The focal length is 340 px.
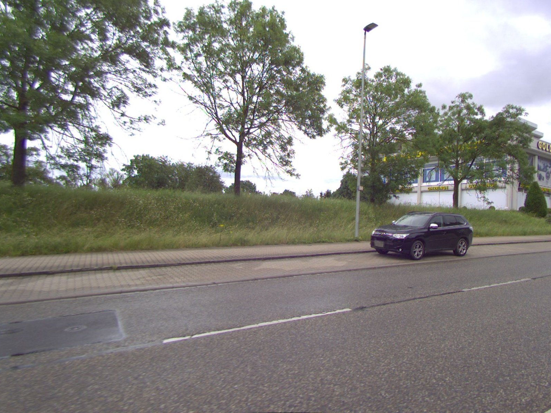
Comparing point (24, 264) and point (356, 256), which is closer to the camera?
point (24, 264)

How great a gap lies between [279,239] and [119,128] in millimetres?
9227

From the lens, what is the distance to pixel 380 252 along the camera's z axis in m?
12.7

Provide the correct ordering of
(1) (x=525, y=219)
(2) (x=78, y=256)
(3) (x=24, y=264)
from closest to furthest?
(3) (x=24, y=264) → (2) (x=78, y=256) → (1) (x=525, y=219)

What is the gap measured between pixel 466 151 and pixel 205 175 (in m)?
48.3

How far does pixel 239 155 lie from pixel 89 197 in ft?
27.1

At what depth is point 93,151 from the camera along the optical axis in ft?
45.7

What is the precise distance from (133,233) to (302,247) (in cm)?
667

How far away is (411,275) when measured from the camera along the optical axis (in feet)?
27.4

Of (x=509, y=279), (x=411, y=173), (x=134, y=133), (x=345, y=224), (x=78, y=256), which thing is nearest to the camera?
(x=509, y=279)

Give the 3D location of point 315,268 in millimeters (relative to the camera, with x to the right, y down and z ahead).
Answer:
(1136, 1682, 9423)

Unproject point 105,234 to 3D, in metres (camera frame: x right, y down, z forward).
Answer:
(-5.83, 0.91, 11.90)

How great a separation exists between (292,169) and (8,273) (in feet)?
46.1

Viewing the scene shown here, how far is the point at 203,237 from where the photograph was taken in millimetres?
13675

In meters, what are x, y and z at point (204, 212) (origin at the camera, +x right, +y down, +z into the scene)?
(-3.52, 0.28, 17.12)

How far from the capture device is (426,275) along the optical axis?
8400 millimetres

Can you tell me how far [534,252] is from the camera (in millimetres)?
13732

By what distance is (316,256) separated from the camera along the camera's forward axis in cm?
1158

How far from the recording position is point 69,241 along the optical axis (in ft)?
37.4

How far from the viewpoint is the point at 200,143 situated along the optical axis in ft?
73.7

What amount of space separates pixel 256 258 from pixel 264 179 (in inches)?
426

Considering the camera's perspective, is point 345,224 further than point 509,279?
Yes

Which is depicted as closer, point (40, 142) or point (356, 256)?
point (356, 256)
